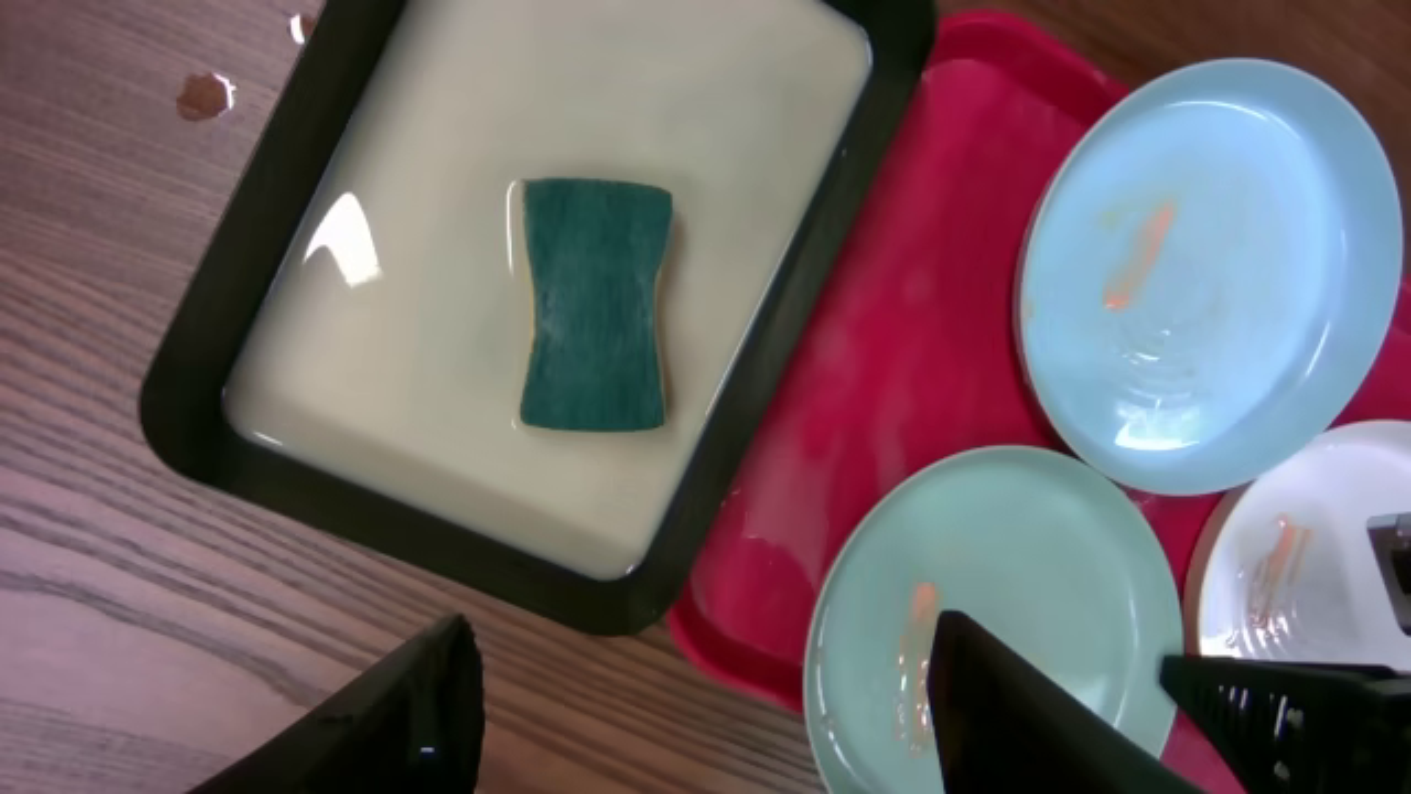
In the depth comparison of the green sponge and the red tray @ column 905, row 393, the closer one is the green sponge.
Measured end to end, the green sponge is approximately 8.7 cm.
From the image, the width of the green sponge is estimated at 4.3 cm.
